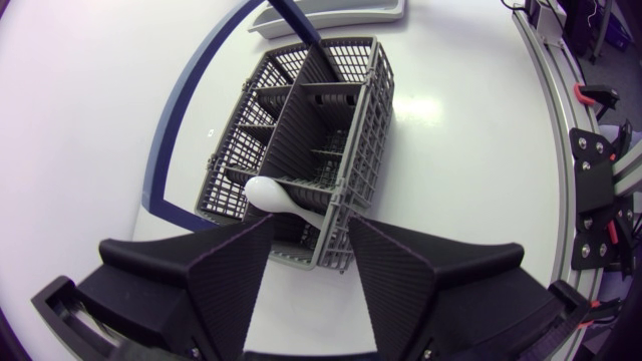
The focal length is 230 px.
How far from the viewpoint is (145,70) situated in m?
0.51

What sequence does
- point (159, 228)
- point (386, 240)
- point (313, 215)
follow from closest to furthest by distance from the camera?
point (386, 240), point (313, 215), point (159, 228)

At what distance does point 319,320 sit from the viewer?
228 millimetres

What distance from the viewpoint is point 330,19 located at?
0.39 meters

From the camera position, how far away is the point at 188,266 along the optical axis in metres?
0.04

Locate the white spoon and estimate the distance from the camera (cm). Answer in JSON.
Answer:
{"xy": [268, 193], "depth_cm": 18.6}

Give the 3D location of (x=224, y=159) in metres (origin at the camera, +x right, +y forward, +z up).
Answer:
(-0.098, 0.243, 0.004)

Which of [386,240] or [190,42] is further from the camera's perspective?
[190,42]

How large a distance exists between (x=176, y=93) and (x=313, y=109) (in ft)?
0.51

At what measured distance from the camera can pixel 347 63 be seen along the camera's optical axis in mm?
247

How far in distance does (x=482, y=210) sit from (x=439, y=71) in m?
0.20

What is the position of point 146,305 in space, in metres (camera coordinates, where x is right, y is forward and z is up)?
(-0.031, 0.028, -0.027)

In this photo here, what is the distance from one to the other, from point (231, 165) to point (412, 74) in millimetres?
279

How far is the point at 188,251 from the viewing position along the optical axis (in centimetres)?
4.7

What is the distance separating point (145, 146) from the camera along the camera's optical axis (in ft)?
1.81

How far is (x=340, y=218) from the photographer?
0.16m

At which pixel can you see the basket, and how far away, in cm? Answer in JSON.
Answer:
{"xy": [366, 119], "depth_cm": 18.1}

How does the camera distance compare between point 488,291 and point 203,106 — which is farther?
point 203,106

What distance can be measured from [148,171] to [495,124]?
1.137 feet
